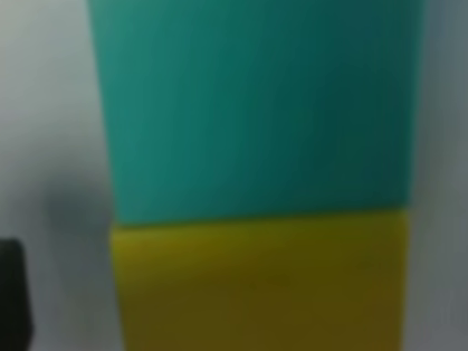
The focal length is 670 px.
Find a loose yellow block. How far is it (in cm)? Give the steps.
Pixel: (259, 286)
Edge pixels: (116, 285), (403, 285)
Apparent span = 403 − 116 = 287 px
Real span ≈ 4.2 cm
Distance from the camera = focal length × real span ÷ apparent span = 670 × 4.2 ÷ 287 = 9.8 cm
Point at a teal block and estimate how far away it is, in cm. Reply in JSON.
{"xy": [254, 47], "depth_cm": 8.7}
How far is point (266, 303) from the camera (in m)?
0.101
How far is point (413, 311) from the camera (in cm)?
14.4
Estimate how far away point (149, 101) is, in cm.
8.9
